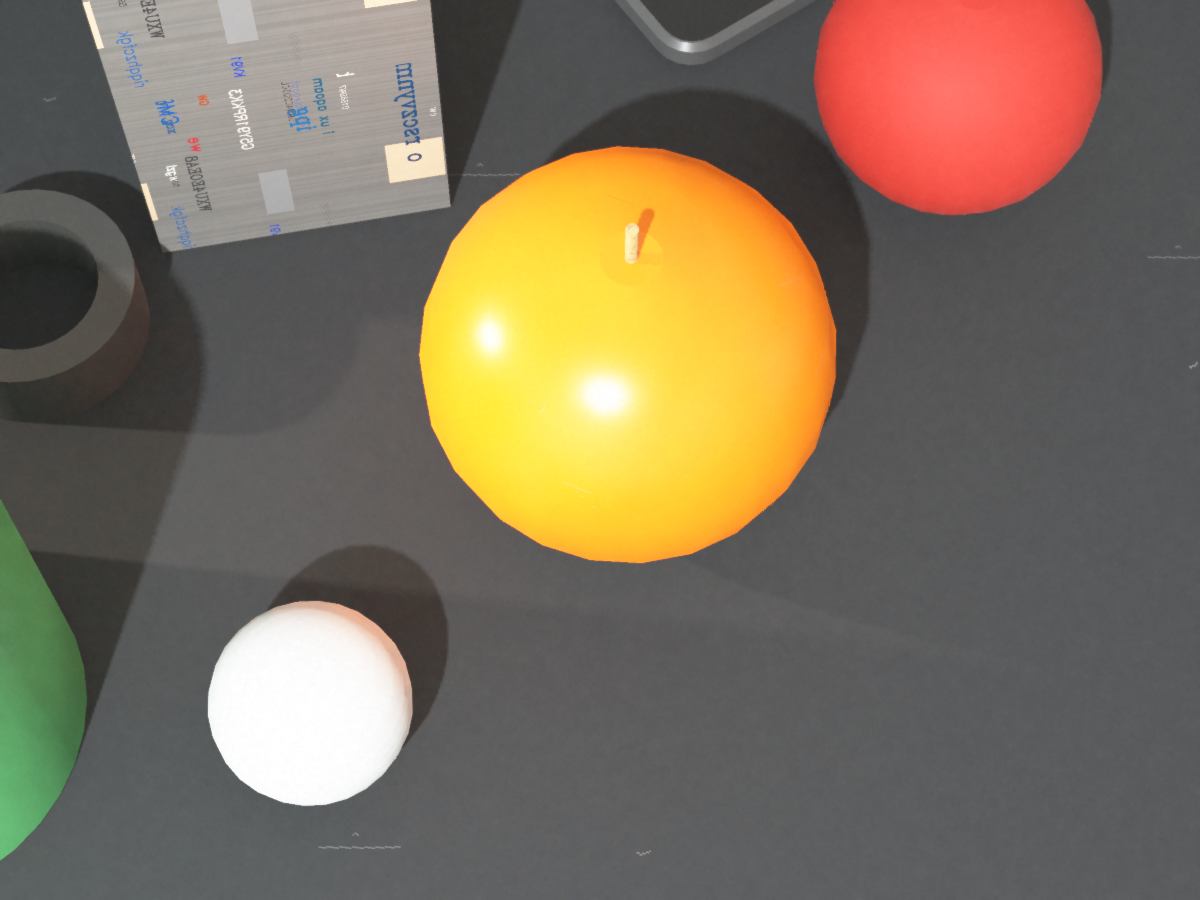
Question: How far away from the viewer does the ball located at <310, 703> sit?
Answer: Maybe 437 mm.

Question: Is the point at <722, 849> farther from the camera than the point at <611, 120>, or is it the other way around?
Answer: It would be the point at <611, 120>.

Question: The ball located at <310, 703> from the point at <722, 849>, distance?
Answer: It comes to 89 mm.

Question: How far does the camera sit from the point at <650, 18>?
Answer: Somewhere near 543 mm.

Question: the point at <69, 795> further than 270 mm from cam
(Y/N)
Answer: Y

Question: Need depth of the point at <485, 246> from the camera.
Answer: 447 mm.

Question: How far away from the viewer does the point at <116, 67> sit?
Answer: The depth is 460 mm.

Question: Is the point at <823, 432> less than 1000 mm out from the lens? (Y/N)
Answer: Y

